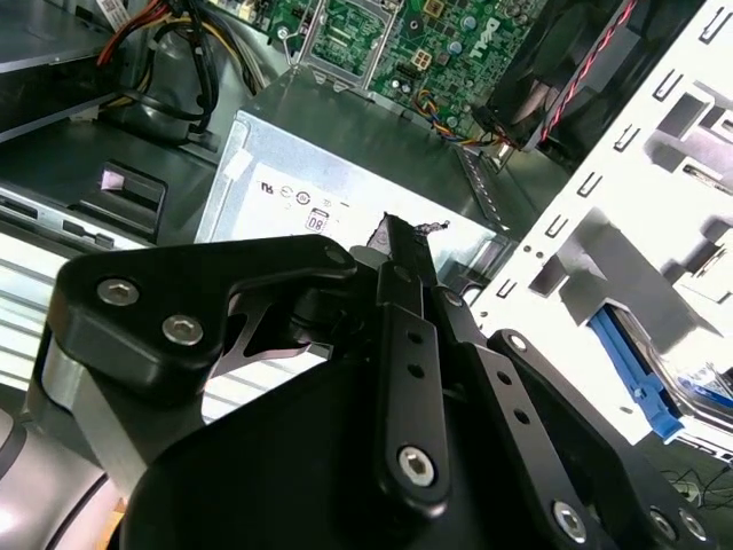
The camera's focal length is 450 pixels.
distance from point 308,297 to point 290,219 (cm):
12.0
point 21,534 camera depth (cm):
35.6
foreground pick, point 514,430 vs point 290,219:
point 514,430
estimated depth of point 336,503 (cm):
6.1
point 160,313 depth estimate (cm):
7.3
point 308,297 z distance from camera (cm):
10.5
